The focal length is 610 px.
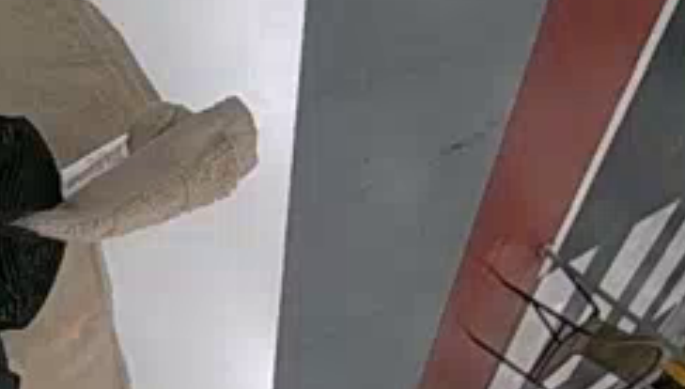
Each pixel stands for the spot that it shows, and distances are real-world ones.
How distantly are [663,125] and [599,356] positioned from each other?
1.338 m

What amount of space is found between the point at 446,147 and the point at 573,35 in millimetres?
655

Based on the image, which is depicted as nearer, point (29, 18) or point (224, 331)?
point (29, 18)

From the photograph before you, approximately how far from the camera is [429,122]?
218.0 cm

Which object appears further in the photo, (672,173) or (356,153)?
(672,173)

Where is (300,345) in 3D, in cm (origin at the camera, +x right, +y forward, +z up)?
(-18.0, 250.2, -62.6)

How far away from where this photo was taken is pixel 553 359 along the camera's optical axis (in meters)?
3.410

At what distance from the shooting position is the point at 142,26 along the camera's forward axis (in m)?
0.442

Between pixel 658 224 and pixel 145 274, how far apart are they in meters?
4.825

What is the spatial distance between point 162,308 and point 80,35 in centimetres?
32.6

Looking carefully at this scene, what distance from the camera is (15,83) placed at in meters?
0.369

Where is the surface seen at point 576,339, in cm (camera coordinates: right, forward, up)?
(123.0, 337.0, -77.8)

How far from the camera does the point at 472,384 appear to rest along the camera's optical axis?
14.048 feet

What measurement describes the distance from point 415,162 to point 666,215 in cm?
323.3

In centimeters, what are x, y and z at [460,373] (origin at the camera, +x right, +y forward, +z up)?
(75.2, 401.0, -116.3)

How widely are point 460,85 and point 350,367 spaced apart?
147.9cm

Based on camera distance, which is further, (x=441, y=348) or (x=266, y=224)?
(x=441, y=348)

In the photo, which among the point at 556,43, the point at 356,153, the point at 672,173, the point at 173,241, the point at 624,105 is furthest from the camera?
the point at 672,173

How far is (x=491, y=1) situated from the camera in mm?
2022

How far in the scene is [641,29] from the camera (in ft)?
9.121

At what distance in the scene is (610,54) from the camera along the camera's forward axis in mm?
2745

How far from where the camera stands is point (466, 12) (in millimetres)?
1970

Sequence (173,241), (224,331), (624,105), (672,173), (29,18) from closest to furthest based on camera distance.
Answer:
(29,18) < (173,241) < (224,331) < (624,105) < (672,173)
